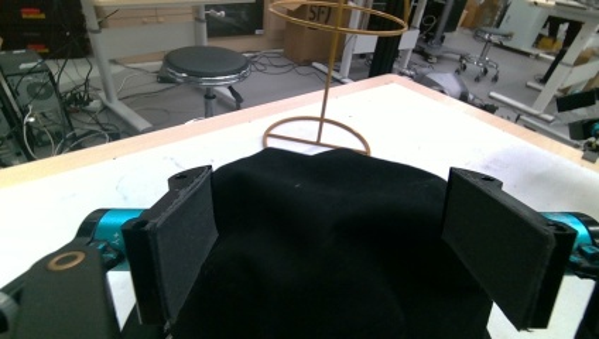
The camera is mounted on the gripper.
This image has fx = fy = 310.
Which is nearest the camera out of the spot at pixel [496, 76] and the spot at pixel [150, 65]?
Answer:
The spot at pixel [150, 65].
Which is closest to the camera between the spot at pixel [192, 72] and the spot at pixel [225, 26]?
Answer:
The spot at pixel [192, 72].
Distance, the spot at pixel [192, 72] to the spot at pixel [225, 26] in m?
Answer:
Roughly 1.71 meters.
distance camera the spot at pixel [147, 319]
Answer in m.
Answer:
Roughly 0.07 meters.
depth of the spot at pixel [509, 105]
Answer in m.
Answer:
Roughly 2.42 meters.
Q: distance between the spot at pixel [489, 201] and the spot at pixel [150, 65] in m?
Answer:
Roughly 2.59 meters.
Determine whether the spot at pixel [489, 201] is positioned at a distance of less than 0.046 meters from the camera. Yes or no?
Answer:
No.
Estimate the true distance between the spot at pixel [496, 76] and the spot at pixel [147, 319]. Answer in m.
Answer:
Roughly 3.58 meters.
